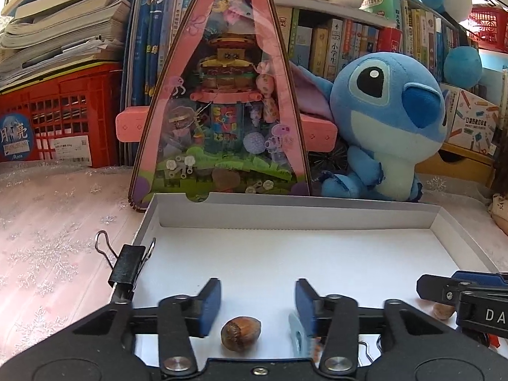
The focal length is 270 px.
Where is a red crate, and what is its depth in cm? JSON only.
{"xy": [50, 115], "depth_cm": 27.1}
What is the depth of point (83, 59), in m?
0.220
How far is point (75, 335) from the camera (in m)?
0.061
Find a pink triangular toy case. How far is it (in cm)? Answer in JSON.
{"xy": [222, 97], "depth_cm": 22.7}
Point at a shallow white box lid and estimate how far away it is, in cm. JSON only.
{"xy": [291, 211], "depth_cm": 23.7}
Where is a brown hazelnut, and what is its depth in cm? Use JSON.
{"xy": [240, 333], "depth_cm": 13.9}
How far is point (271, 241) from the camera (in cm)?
23.2
